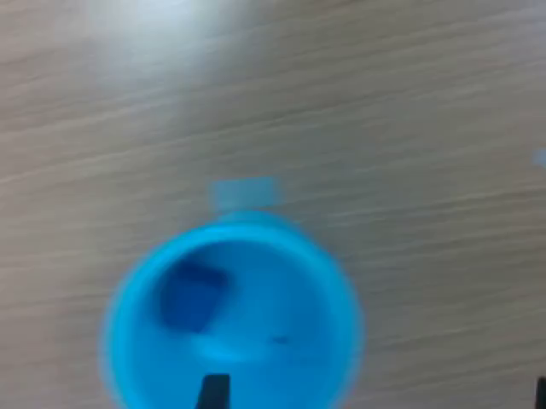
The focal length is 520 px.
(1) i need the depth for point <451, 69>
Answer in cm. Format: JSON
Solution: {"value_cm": 25.8}
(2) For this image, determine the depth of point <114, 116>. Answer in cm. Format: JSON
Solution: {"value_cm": 26.6}
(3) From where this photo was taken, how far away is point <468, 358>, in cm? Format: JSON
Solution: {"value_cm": 28.8}
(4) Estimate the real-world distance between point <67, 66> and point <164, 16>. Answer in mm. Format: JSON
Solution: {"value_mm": 54}
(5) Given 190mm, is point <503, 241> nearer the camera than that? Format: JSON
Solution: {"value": false}
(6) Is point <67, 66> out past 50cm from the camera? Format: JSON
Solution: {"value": false}
